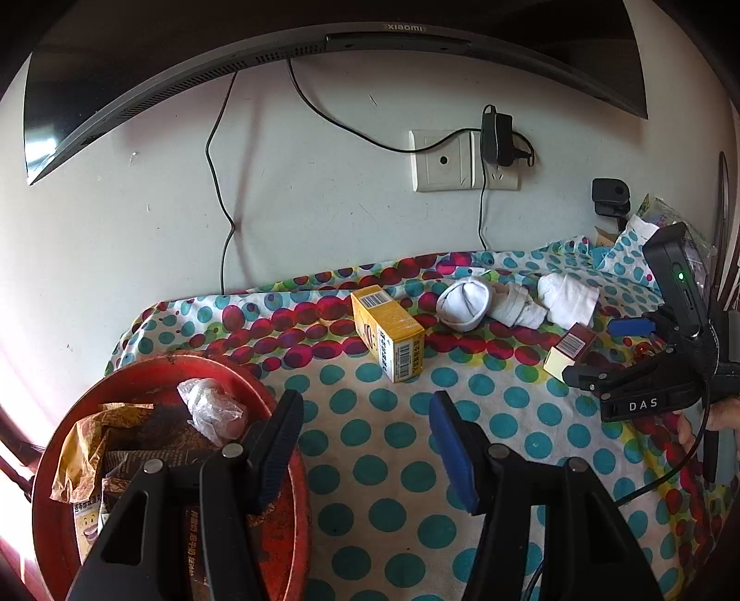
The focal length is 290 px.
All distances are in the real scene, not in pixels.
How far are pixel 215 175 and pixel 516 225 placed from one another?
44.7cm

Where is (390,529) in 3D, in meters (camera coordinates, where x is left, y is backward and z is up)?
(-0.016, -0.144, -0.133)

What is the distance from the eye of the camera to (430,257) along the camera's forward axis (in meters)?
0.401

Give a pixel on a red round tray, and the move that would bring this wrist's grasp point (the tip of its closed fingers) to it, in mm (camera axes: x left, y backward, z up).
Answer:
(287,531), offset (51, -13, -105)

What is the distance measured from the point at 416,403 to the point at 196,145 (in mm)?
386

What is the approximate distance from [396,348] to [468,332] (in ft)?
0.360

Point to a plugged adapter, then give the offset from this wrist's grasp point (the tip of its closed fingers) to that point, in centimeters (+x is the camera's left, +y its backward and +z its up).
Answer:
(497, 137), offset (-16.4, -13.7, 25.9)

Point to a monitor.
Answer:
[231, 50]

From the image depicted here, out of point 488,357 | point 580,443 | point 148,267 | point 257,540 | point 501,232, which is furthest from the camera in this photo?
point 501,232

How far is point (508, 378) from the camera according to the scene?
0.767 ft

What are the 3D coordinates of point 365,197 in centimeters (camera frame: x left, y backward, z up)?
(-0.1, -34.4, 15.8)

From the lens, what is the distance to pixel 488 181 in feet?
1.130

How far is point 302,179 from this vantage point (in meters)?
0.318

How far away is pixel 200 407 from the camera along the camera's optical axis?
183mm

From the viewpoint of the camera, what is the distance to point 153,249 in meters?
0.320

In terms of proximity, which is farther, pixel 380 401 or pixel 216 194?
pixel 216 194

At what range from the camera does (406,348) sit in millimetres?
227

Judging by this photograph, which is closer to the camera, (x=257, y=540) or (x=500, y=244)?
(x=257, y=540)

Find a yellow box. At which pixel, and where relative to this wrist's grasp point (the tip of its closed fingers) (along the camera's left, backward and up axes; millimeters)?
(387, 338), offset (-18, -95, 19)

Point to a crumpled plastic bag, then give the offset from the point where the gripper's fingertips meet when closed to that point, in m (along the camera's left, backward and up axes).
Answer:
(213, 408), offset (0.112, -0.052, -0.032)

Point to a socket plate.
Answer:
(446, 159)

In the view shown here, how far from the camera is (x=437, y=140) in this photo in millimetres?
305

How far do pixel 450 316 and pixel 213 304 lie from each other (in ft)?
0.960
